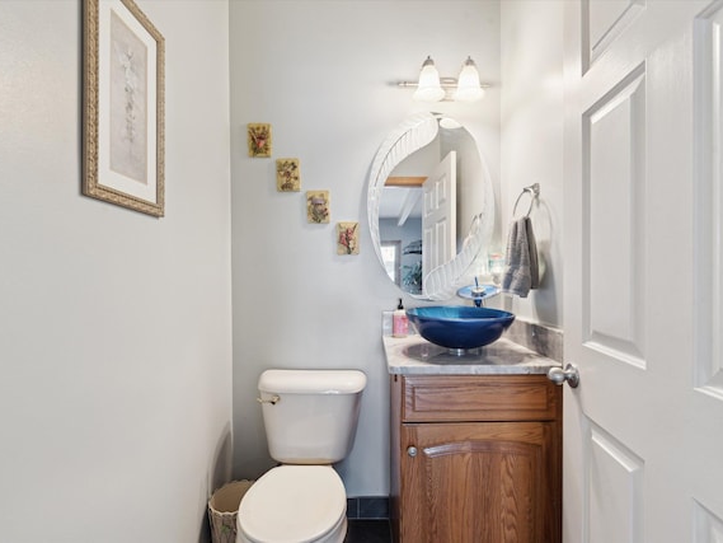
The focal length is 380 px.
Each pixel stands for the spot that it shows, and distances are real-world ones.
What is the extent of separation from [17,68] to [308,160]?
49.2 inches

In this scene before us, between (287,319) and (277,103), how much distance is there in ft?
3.43

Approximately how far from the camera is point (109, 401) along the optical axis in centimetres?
91

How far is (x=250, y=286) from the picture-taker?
6.13 ft

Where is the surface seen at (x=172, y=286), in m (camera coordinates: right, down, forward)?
(-0.61, 0.05, 1.24)

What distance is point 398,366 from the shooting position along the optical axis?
1.29 meters

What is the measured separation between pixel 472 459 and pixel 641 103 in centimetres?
109

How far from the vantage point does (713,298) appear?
570mm

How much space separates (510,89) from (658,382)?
1.52 m

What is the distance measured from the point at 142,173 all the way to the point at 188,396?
2.51 feet

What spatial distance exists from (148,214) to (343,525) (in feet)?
3.82

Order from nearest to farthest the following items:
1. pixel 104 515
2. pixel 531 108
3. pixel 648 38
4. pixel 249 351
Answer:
pixel 648 38, pixel 104 515, pixel 531 108, pixel 249 351

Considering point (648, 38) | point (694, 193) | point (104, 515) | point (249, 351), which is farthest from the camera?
point (249, 351)

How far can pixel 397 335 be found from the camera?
1800mm

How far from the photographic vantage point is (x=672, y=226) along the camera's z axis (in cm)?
65

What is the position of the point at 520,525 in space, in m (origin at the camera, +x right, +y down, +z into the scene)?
(0.52, 0.83, 1.24)

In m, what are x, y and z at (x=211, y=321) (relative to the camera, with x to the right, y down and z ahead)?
(-0.62, 0.21, 1.59)

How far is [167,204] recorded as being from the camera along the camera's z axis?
4.01ft

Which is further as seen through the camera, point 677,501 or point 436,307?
point 436,307

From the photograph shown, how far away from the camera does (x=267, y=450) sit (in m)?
1.87

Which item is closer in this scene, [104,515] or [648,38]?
[648,38]

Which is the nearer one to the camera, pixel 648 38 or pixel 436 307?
pixel 648 38

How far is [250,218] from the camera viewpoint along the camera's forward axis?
1.86 metres
